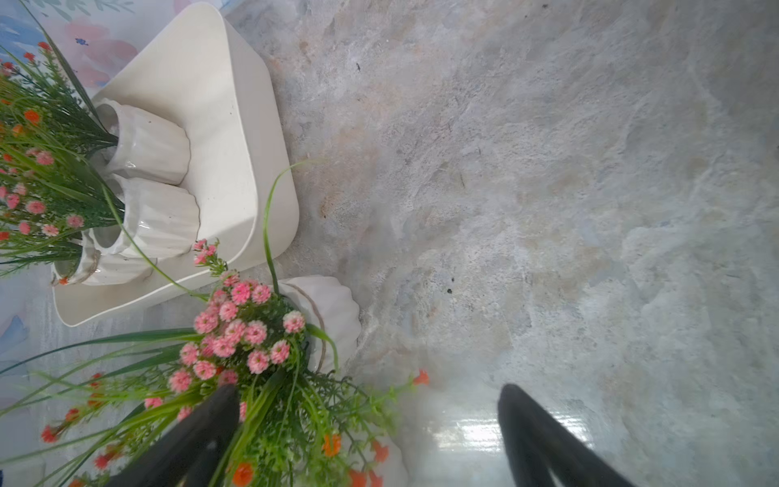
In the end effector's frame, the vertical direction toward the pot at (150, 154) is up.
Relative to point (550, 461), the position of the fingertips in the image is higher.
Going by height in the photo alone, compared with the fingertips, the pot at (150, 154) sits higher.
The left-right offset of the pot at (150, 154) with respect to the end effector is 27.8 centimetres left.
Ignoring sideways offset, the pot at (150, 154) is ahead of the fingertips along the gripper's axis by 28.2 centimetres.
